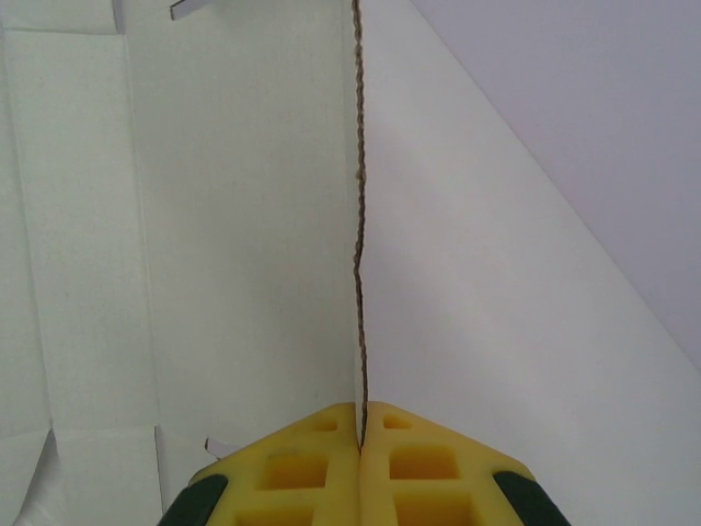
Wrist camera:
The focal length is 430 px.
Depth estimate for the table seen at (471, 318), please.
0.337 m
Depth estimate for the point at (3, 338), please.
0.125 m
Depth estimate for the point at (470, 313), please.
0.338 m
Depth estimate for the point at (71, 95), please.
0.125 m
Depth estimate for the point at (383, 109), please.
0.379 m
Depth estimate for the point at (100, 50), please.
0.126 m
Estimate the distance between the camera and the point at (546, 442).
0.329 m
